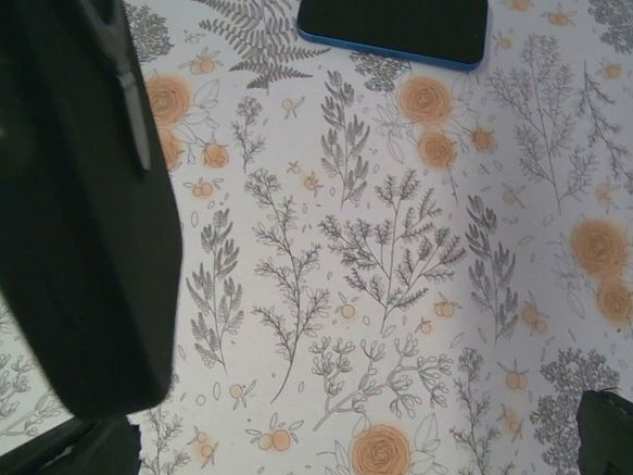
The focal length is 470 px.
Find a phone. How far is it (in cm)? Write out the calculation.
Pixel: (414, 26)
Opposite edges: (299, 32), (485, 32)
Span in the image = 485 - 299 = 186 px
True span ~ 14.7 cm
Depth = focal length * true span / span in the image = 470 * 14.7 / 186 = 37.1 cm
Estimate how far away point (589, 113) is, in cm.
37.2
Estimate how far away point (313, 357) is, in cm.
31.1
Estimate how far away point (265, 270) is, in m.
0.320
